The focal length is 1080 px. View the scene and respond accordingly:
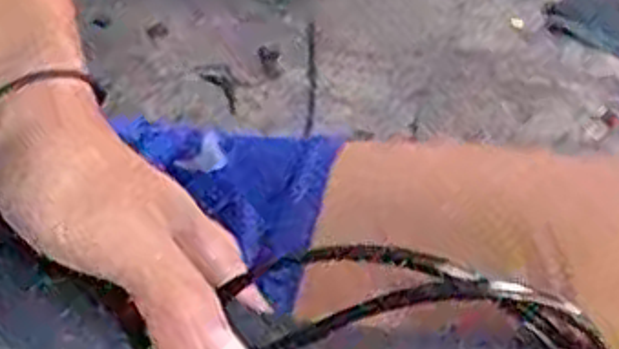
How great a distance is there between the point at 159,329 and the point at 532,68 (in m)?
0.507

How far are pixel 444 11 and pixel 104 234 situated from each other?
50.5 centimetres

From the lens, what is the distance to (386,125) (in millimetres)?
715

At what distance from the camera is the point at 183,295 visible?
30.1cm

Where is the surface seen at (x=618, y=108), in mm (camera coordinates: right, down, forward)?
(211, -45, 733)

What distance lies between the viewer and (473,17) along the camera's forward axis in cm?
77.3

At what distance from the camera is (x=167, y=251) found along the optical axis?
309mm

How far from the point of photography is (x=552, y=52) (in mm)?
762

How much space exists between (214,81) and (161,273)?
0.419 meters

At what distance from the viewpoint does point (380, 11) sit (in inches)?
30.09

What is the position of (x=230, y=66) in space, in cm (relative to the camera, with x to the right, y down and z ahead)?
(-5.3, -7.2, 72.1)

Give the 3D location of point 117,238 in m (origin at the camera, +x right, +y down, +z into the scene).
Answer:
(-0.055, 0.018, 0.311)

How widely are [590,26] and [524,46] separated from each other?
0.055 meters

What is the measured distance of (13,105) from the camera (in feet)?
1.117

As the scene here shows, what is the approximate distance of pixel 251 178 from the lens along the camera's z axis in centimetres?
45.1

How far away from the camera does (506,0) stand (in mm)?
784

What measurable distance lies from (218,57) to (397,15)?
0.441 feet

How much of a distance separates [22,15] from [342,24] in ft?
1.355
